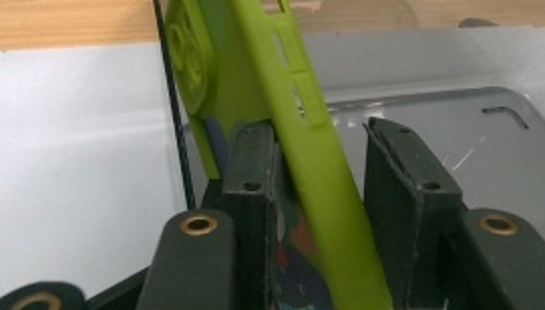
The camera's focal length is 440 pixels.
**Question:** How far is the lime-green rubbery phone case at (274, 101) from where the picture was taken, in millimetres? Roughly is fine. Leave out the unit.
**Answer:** 97

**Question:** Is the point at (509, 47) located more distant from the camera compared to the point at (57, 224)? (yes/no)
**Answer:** Yes

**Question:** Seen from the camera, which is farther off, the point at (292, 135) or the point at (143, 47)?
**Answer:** point at (143, 47)

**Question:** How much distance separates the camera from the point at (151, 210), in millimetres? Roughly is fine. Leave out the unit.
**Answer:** 194

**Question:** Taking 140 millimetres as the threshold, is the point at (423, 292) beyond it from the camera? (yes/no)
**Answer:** No

